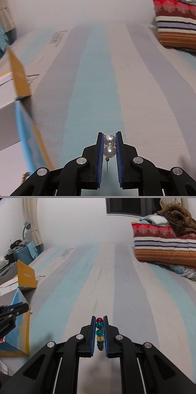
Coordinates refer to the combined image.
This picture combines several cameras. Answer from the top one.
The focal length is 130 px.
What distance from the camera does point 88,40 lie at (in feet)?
2.54

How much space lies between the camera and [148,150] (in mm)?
247

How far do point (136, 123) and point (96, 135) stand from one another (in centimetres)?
10.4

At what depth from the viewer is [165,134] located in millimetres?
271

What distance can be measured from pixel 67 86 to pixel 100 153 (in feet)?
1.23

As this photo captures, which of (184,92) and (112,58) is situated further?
(112,58)

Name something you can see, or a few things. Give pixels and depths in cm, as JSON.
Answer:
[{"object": "pearl earring", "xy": [109, 147], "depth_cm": 11.4}, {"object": "striped bedsheet", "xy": [130, 78], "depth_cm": 45.5}]

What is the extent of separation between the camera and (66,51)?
681 mm

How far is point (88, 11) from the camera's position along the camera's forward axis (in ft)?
3.04

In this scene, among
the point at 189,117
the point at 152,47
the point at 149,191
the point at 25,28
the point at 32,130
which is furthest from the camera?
the point at 25,28

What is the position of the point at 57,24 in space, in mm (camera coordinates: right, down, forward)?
(-388, -675, 998)

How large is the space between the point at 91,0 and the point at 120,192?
4.019ft

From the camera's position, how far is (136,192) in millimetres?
187

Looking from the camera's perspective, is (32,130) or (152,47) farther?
(152,47)

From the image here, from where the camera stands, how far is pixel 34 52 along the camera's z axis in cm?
73.3

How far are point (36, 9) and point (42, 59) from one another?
699 mm

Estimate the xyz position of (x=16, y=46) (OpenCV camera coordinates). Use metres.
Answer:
(-0.685, -0.442, 0.846)

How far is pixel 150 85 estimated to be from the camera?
0.41 meters
